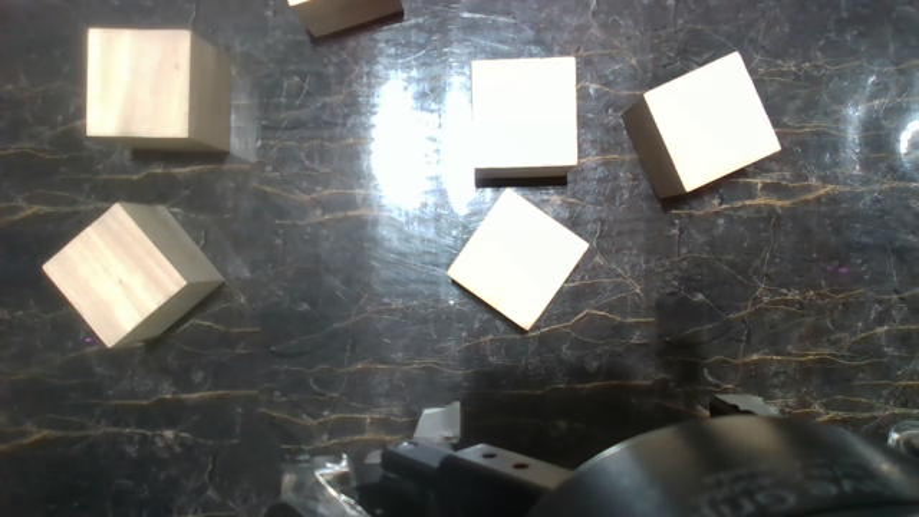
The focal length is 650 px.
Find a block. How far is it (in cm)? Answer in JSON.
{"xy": [132, 273], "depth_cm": 36.8}
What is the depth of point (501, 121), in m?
0.367
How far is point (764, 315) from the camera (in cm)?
42.5
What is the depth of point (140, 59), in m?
0.362
